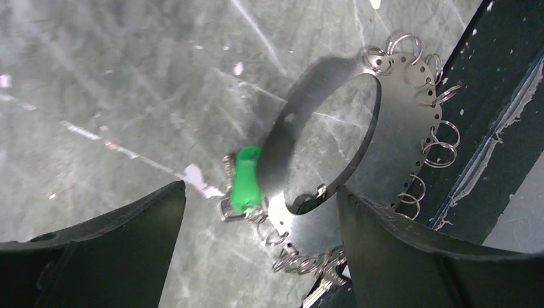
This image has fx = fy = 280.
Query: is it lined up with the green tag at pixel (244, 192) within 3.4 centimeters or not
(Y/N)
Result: N.
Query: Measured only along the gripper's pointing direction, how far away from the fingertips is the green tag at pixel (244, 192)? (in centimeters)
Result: About 2.3 centimeters, forward only.
